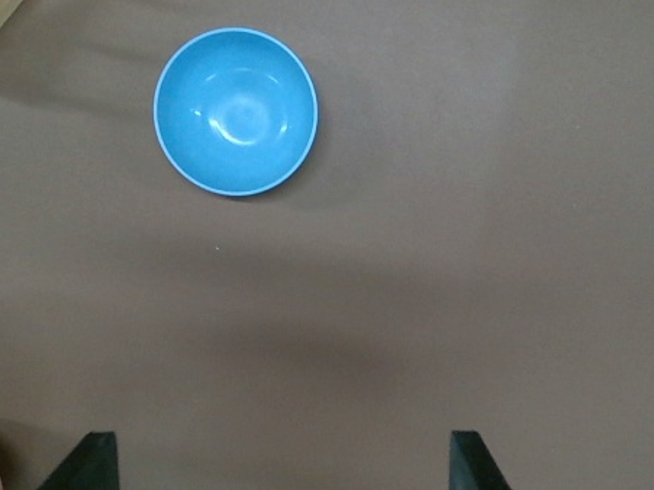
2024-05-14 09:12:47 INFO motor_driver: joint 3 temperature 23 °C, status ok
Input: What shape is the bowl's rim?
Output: Round, like a circle.
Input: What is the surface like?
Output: Plain, flat and brownish-grey.
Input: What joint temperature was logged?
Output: 23 °C
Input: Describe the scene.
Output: A shiny blue bowl sits near the top of the view on a plain brownish-grey surface, seen from above. Two dark gripper fingers show at the bottom edge. The rest of the surface is mostly empty, with soft shadows across it.
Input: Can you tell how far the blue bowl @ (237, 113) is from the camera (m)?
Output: 0.491
